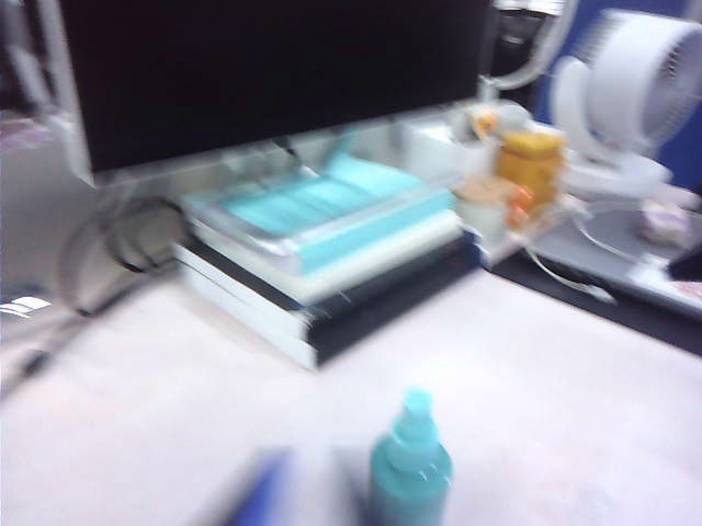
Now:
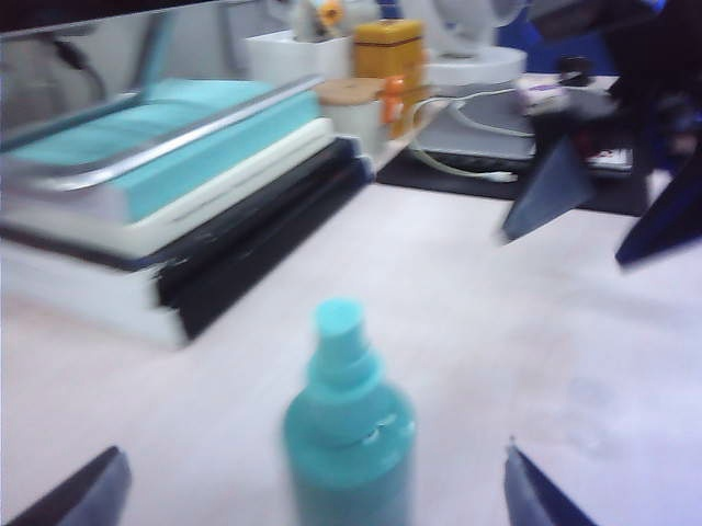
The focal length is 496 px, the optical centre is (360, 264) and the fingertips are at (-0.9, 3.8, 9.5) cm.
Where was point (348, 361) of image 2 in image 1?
[415, 428]
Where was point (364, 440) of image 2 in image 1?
[415, 476]
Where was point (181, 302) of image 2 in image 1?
[320, 345]
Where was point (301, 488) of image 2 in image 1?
[376, 489]
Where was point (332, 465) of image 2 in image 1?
[394, 484]
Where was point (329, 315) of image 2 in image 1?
[411, 396]
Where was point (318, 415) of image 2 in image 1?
[392, 452]
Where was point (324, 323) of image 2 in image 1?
[406, 401]
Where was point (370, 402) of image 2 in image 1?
[423, 456]
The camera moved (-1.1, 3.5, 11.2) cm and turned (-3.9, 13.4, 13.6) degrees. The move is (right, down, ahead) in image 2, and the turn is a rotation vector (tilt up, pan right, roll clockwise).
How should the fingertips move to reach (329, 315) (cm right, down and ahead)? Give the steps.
Same point in image 1: (411, 396)
Lens distortion: small
With the camera's turn undone = (411, 396) rotated by (3.9, -13.4, -13.6) degrees = (321, 359)
Disparity in y = 359 - 315 = 44 px
Pixels from centre = 359 - 264 = 95 px
Depth = (focal length * move down - pixels from centre * move ahead) / disparity = (496 * 3.5 - 95 * 11.2) / 44 = (1736 - 1064) / 44 = 672 / 44 = 15.3 cm
Right of the camera = (x - centre x) * depth / focal length = (329 - 360) * 15.3 / 496 = -1.0 cm
Down from the camera = (y - centre y) * depth / focal length = (315 - 264) * 15.3 / 496 = 1.6 cm
From the fingertips = (right, down, depth) - fingertips = (-1.0, 1.6, 15.3) - (-0.9, 3.8, 9.5) = (-0.1, -2.2, 5.8) cm
If I closed now, would that point be between the fingertips? no
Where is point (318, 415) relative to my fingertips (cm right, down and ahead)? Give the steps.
Same point in image 1: (392, 452)
Lens distortion: small
With the camera's turn undone = (392, 452) rotated by (3.9, -13.4, -13.6) degrees = (316, 416)
Disparity in x = 316 - 318 = -2 px, too small to triangulate
Depth by eye: about 15.7 cm
Right of the camera = (x - centre x) * depth / focal length = (318 - 360) * 15.7 / 496 = -1.3 cm
Down from the camera = (y - centre y) * depth / focal length = (415 - 264) * 15.7 / 496 = 4.8 cm
From the fingertips = (right, down, depth) - fingertips = (-1.3, 4.8, 15.7) - (-0.9, 3.8, 9.5) = (-0.4, 1.0, 6.2) cm
If I closed now, would that point be between the fingertips? no
